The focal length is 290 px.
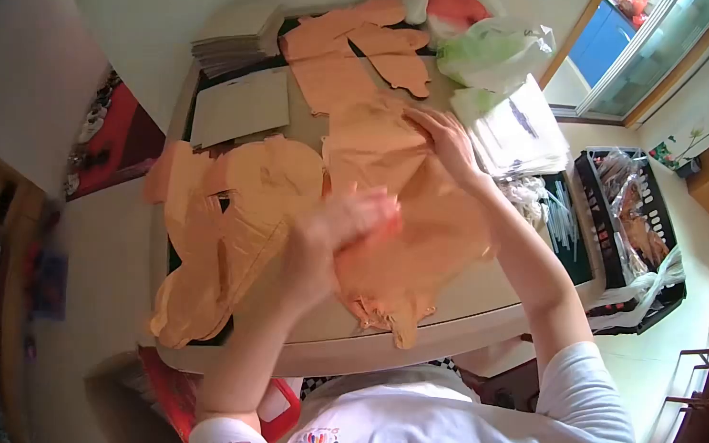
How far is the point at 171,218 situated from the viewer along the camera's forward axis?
0.499 m

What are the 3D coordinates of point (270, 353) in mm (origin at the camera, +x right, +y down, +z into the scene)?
(-95, 145, 292)

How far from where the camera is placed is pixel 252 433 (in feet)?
0.823

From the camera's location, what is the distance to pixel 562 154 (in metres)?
0.517

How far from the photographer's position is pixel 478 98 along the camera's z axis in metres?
0.553

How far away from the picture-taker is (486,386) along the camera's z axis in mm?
709

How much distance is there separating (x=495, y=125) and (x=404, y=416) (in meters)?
0.553

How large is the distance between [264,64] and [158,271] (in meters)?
0.506

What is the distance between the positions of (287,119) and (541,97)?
25.71 inches

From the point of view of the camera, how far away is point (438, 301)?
1.429ft

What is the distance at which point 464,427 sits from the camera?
25.6 cm

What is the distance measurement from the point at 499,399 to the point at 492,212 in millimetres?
649

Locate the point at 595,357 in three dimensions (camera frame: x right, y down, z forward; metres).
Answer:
(0.243, 0.142, 0.200)

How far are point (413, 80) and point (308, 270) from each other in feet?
1.734

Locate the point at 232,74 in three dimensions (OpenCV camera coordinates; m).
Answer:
(-0.296, -0.345, 0.589)

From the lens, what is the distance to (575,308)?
27.1cm

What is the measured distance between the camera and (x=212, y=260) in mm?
477
